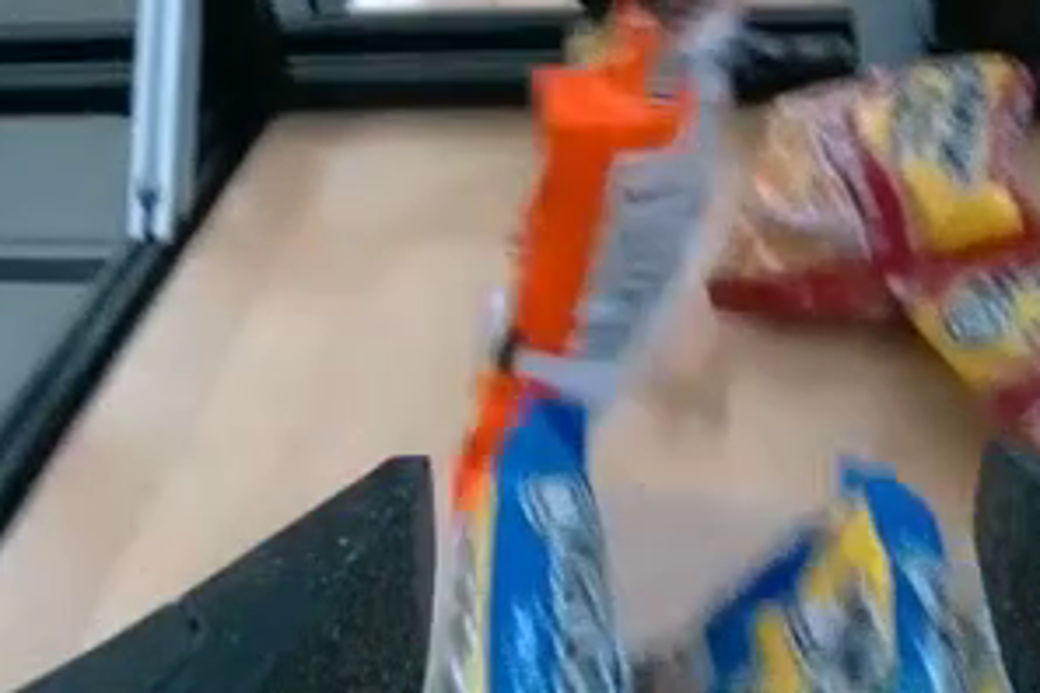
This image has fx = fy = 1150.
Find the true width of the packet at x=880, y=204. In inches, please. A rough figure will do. 4
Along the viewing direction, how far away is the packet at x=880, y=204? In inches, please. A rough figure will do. 16
